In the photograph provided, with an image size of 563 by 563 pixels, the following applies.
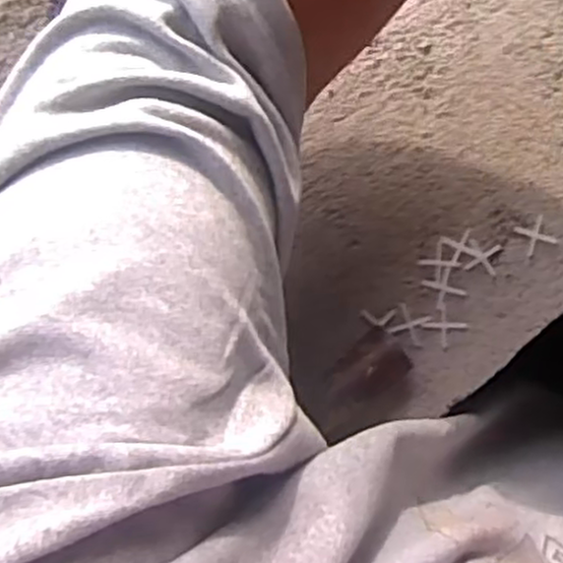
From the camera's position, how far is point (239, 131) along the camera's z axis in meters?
0.255

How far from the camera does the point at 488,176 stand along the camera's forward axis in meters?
0.386

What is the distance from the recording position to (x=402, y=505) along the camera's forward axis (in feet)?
1.109

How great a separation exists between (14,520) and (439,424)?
0.714 ft

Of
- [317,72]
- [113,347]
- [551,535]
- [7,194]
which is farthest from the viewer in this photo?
[551,535]

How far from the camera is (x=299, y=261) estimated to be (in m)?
0.381

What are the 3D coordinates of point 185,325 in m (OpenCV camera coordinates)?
(-0.027, 0.012, 0.219)

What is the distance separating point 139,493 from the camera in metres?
0.186

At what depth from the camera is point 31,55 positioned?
0.849ft

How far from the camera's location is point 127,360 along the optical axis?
0.673 ft

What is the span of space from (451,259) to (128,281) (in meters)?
0.208

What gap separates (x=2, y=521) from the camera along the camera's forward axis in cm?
17.7

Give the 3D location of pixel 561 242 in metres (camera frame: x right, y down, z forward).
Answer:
(0.141, -0.020, 0.380)

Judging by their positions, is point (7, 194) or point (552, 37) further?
point (552, 37)

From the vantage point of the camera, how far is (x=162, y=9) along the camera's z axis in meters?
0.244

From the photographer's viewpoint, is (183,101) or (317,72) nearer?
(183,101)

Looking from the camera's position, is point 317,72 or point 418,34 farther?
point 418,34

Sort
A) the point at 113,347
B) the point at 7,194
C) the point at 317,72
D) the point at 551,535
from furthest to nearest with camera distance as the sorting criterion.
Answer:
the point at 551,535 → the point at 317,72 → the point at 7,194 → the point at 113,347

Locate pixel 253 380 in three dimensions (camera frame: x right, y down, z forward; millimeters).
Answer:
(-9, 32, 245)

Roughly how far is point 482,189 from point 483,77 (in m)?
0.060

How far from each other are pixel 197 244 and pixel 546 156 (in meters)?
0.234

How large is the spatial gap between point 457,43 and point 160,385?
0.895ft

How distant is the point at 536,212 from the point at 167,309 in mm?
236
